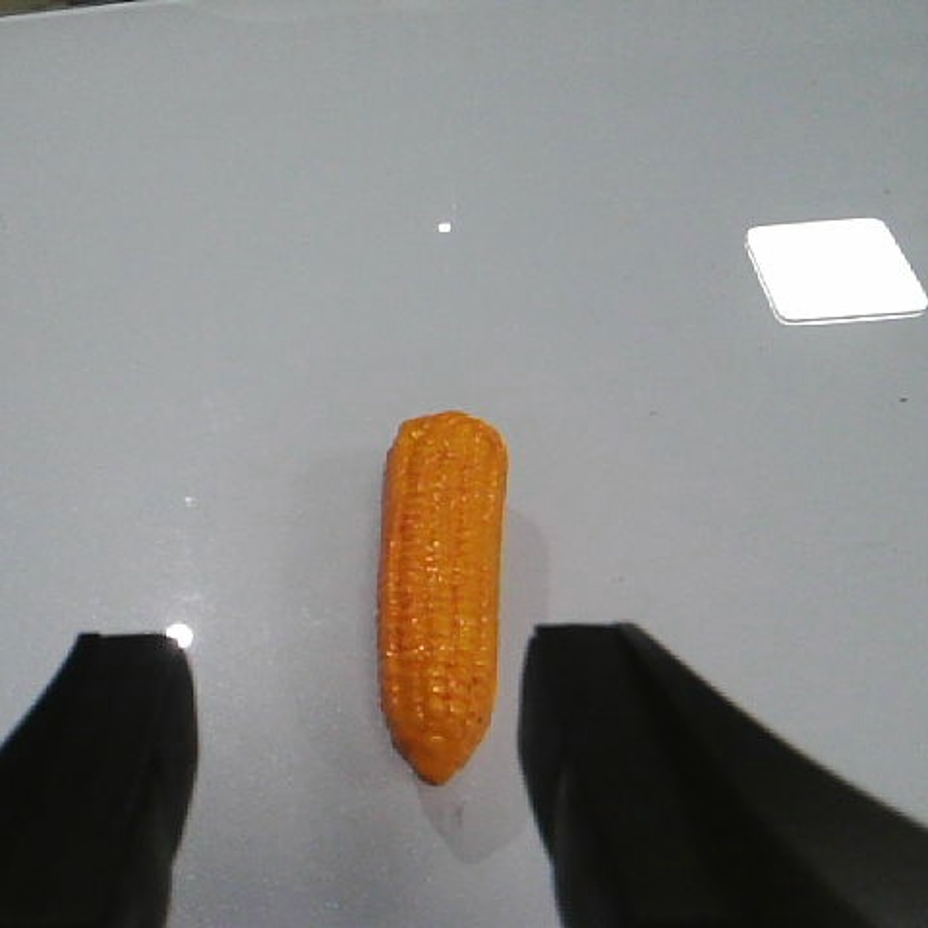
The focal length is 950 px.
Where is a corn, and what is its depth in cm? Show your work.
Location: (445, 482)
Endpoints: (430, 781), (449, 413)
Span in the image = sqrt((449 - 430)**2 + (781 - 413)**2) = 368 px
Real span ~ 13.3 cm
Depth = focal length * real span / span in the image = 950 * 13.3 / 368 = 34.3 cm
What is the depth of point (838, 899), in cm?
6.7
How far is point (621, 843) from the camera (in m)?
0.080
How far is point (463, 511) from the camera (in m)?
0.333
